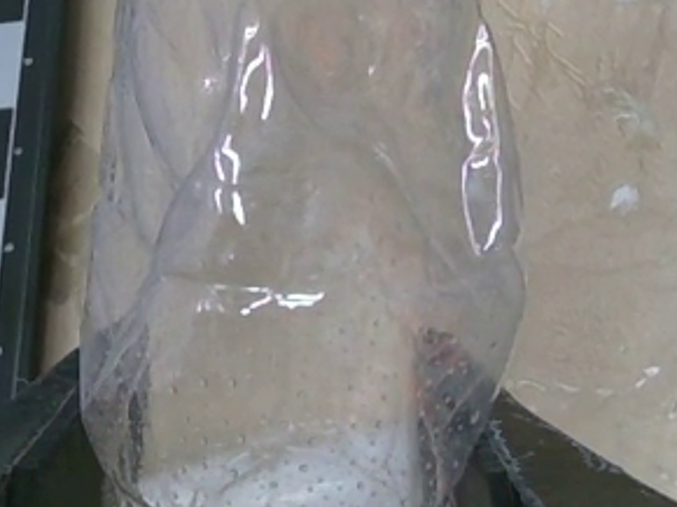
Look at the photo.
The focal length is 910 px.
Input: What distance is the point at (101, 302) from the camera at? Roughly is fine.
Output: The depth of the point at (101, 302) is 10cm.
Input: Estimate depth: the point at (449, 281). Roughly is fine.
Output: The image puts the point at (449, 281) at a depth of 9cm.
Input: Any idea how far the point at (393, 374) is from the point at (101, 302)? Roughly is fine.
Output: distance from the point at (393, 374) to the point at (101, 302) is roughly 3cm
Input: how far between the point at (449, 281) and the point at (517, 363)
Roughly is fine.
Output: Between the point at (449, 281) and the point at (517, 363), the distance is 20cm.
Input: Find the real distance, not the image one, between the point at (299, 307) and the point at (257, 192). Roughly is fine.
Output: As the crow flies, the point at (299, 307) to the point at (257, 192) is 1cm.
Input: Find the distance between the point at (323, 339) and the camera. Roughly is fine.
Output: From the lens, the point at (323, 339) is about 9cm away.
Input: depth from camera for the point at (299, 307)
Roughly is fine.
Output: The distance from the camera to the point at (299, 307) is 9cm.
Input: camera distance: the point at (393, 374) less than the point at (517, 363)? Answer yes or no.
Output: Yes.
